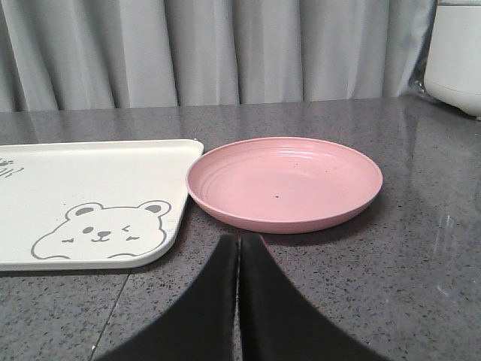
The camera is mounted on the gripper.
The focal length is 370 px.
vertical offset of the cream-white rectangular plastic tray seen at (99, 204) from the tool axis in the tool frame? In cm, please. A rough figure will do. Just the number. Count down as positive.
10
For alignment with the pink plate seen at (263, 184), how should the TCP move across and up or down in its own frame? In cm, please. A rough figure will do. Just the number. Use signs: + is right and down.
(3, 9)
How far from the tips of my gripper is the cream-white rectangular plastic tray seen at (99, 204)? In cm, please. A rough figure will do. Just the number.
30
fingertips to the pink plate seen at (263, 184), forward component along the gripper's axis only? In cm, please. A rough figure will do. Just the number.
27
